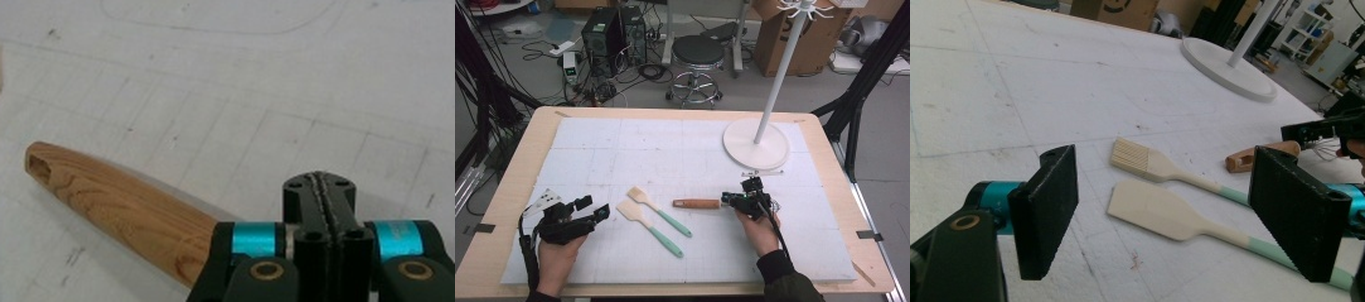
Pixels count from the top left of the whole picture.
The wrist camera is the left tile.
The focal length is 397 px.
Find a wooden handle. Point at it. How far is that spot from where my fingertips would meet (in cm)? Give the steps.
Where the fingertips would meet: at (306, 214), depth ≈ 11.2 cm
Wooden handle: at (115, 200), depth ≈ 13.7 cm
Ahead = object depth − fingertip depth = 13.7 − 11.2 = 2.5 cm
Right of the fingertips ≈ -6.4 cm
Down from the fingertips ≈ -0.3 cm
Total distance = √(ahead² + right² + down²) = √(2.5² + (-6.4)² + (-0.3)²) = 6.9 cm
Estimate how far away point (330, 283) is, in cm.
7.8
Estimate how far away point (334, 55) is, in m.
0.147
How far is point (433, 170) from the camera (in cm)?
11.6
